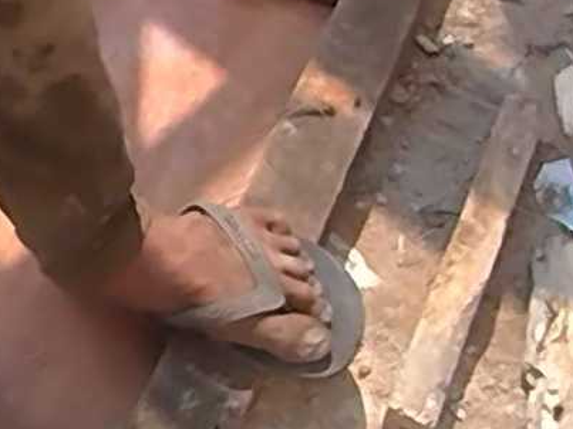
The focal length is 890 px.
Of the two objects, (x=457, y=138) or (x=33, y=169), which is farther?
(x=457, y=138)

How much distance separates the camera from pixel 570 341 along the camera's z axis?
0.68 meters

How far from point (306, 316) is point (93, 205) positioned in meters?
0.17

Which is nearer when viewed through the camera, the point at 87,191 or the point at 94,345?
the point at 87,191

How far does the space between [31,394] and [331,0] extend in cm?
47.8

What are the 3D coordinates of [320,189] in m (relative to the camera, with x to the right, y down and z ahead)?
(0.027, -0.020, 0.717)

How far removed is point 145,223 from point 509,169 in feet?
1.05

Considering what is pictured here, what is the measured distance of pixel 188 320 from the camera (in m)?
0.63

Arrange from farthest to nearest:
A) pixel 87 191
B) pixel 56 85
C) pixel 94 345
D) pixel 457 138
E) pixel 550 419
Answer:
1. pixel 457 138
2. pixel 94 345
3. pixel 550 419
4. pixel 87 191
5. pixel 56 85

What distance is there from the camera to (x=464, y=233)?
2.357ft

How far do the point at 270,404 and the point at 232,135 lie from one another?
0.25 meters

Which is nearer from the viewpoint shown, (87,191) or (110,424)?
(87,191)

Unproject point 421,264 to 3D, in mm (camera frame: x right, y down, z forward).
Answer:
(114, 43, 763)

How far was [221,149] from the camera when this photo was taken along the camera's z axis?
799mm

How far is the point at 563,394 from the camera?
66.2 cm

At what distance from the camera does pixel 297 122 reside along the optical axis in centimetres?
75.9

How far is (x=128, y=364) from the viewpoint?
27.81 inches

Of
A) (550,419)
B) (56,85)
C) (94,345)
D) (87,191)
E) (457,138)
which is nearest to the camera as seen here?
(56,85)

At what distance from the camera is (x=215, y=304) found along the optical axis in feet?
2.01

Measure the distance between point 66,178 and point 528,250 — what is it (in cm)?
40.6

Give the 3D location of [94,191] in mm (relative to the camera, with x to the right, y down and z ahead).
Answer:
(-124, -15, 571)

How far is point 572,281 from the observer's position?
0.72 m

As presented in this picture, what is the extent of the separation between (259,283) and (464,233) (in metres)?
0.19
